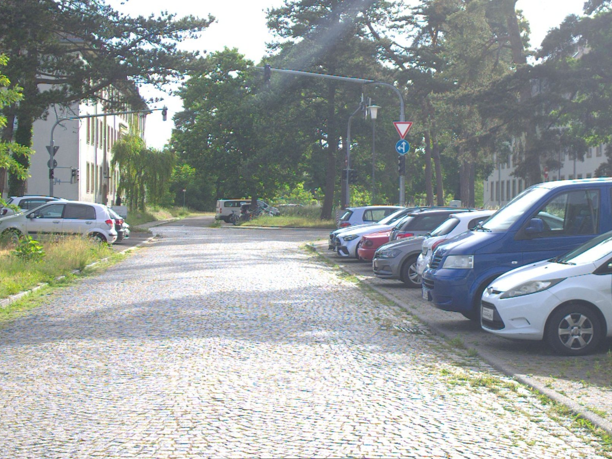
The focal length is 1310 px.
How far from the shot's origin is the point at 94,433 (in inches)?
339

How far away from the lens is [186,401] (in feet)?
32.9

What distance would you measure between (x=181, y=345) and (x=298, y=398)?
367cm

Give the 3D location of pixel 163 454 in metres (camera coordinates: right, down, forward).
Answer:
(-0.85, 1.34, 7.83)

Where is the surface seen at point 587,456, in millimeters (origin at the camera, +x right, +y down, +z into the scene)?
(1870, 1497, 8710)

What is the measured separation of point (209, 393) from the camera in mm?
10477

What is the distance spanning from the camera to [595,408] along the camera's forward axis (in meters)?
10.5

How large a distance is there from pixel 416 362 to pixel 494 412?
3079 millimetres

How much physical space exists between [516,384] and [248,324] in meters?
5.29

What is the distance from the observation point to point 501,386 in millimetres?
11856

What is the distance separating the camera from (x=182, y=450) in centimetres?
806

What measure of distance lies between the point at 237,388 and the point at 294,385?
0.62 m

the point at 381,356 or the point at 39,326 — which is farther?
the point at 39,326

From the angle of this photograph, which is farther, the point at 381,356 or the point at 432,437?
the point at 381,356

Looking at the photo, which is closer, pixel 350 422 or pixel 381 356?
pixel 350 422

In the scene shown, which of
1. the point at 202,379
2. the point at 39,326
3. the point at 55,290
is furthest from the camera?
the point at 55,290

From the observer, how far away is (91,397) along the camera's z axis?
10.1 metres

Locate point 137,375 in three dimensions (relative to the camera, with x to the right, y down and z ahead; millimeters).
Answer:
(-1493, 1282, 11574)

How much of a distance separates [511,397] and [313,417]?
260cm

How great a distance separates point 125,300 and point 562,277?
8.18 meters

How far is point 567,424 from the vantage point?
9.88m

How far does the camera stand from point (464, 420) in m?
9.61

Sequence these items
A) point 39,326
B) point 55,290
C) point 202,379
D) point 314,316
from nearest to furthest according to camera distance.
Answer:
point 202,379
point 39,326
point 314,316
point 55,290
